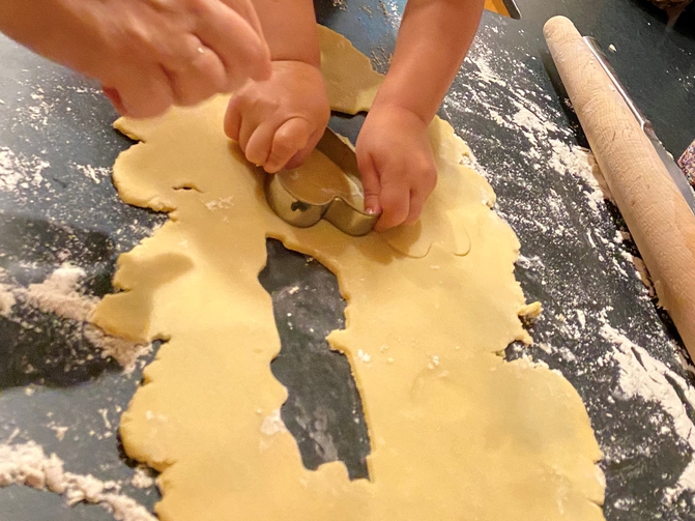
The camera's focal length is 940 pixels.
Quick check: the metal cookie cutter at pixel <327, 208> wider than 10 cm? no
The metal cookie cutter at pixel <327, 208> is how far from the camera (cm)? 60.7 cm
